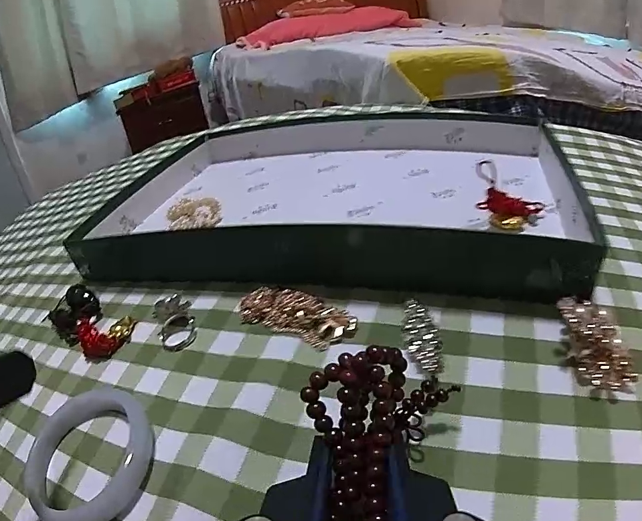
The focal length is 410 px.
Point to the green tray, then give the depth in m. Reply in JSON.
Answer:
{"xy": [341, 263], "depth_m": 0.195}

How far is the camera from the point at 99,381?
18.1 centimetres

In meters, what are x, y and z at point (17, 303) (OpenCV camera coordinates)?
(-0.262, 0.020, 0.282)

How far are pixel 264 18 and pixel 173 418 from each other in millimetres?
2626

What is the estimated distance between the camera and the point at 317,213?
0.274m

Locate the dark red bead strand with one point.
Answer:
[361, 424]

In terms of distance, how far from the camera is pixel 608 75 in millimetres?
710

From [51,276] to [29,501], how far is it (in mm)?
233

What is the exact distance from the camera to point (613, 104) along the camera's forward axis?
2.221 ft

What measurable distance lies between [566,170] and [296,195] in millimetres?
189

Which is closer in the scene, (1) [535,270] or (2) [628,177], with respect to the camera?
(1) [535,270]

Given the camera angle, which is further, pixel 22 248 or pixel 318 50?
pixel 318 50

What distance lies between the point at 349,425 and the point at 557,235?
18.0cm

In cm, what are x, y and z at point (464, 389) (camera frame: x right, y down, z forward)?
(5.3, 4.7, 14.0)

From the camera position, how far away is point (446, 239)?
0.550 feet

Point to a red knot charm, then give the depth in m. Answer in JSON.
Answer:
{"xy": [505, 206], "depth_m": 0.221}

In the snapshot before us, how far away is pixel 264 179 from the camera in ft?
1.145

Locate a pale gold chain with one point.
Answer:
(193, 213)

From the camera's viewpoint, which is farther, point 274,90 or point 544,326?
point 274,90

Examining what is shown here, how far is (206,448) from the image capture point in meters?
0.137

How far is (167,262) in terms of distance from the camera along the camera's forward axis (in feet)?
0.760
